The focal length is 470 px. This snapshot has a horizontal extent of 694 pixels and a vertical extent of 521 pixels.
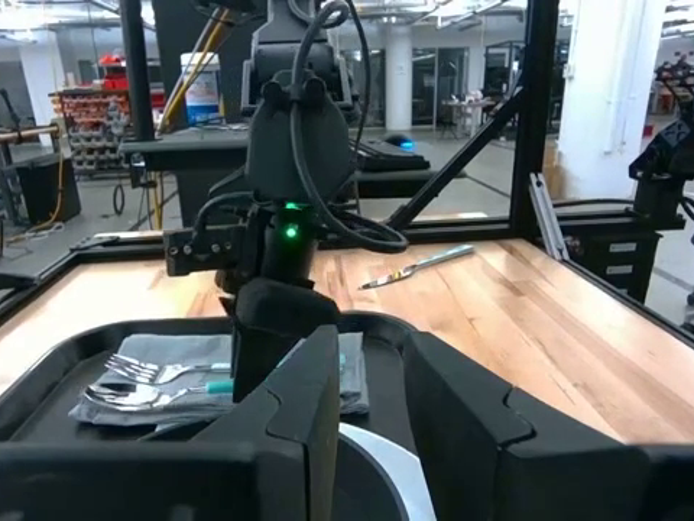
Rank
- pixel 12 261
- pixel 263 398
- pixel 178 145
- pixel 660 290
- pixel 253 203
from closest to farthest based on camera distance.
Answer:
pixel 263 398, pixel 253 203, pixel 178 145, pixel 660 290, pixel 12 261

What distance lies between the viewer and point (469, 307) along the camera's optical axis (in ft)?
1.771

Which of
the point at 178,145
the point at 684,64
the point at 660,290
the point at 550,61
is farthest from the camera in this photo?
the point at 684,64

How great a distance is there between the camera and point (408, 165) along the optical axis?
0.994 m

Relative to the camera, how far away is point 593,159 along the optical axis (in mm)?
3543

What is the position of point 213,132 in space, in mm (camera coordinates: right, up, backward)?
(-318, 303, -1098)

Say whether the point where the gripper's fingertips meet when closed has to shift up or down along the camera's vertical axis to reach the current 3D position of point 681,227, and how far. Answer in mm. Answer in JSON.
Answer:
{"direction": "up", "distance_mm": 75}

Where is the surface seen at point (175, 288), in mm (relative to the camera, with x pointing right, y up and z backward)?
(-224, -37, -601)

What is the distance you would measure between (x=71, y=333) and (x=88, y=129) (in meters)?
4.423

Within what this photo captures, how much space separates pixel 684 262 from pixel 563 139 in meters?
1.536

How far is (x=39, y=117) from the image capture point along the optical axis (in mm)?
4343

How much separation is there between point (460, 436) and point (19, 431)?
1.347ft

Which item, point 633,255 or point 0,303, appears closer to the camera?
point 0,303

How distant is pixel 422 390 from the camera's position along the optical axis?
0.293 ft

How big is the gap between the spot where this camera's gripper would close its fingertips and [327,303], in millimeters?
168

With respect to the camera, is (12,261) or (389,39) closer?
(12,261)

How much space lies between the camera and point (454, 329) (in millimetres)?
493

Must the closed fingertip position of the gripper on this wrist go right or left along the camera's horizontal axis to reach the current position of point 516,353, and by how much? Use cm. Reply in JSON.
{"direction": "right", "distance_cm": 15.4}

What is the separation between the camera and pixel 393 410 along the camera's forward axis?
380mm

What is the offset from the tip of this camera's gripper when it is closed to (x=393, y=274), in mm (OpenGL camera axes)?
(57, 1, -527)

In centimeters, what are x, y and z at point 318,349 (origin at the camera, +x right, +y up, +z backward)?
(-0.6, -1.7, -9.1)

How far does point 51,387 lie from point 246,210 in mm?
257

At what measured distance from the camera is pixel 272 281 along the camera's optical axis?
0.277 m

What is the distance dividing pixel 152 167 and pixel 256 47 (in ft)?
2.530

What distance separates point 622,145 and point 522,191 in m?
3.276

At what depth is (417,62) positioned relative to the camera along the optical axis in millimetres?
4311
